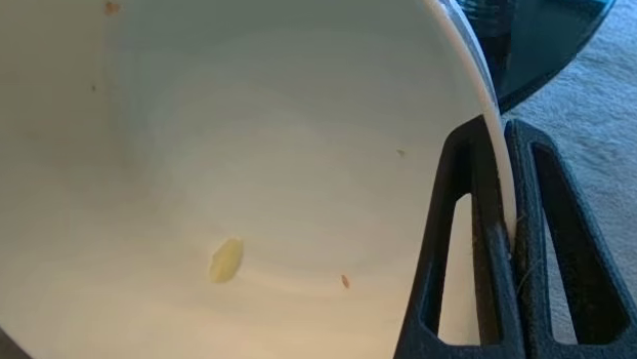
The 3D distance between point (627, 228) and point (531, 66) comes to 50.4 centimeters.
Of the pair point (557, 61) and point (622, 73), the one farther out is point (622, 73).
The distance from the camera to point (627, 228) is 92.7 centimeters.
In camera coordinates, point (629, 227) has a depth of 92.7 centimeters.
